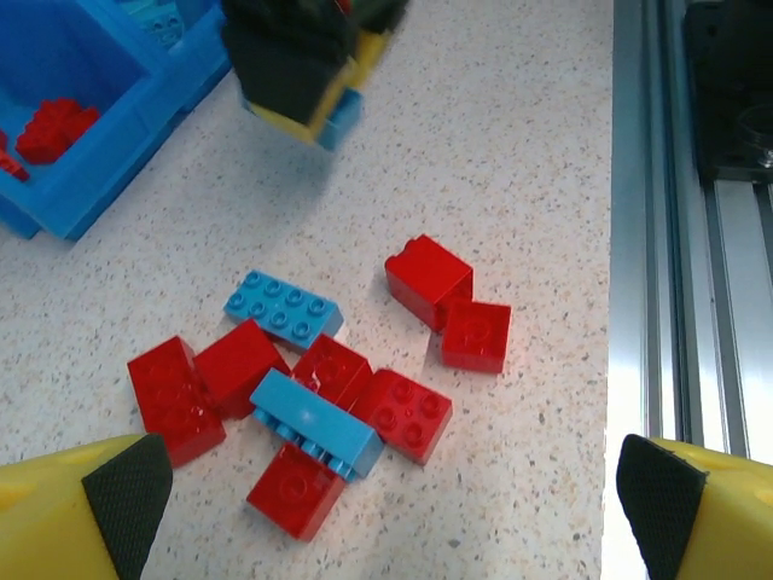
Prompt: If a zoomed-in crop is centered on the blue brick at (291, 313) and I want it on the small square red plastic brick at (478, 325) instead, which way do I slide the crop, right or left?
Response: Right.

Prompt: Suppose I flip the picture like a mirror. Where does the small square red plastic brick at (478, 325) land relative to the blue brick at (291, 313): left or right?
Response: Left.

